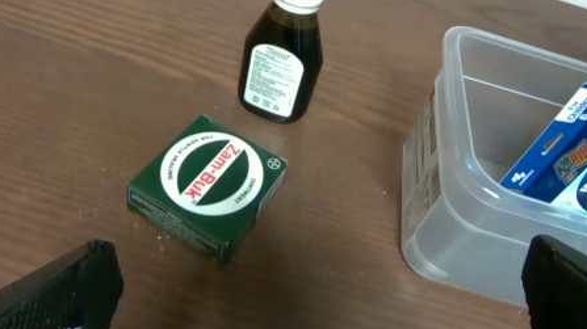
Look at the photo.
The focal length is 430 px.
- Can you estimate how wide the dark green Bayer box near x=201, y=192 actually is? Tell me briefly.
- 6cm or so.
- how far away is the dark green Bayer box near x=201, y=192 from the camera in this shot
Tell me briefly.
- Roughly 23cm.
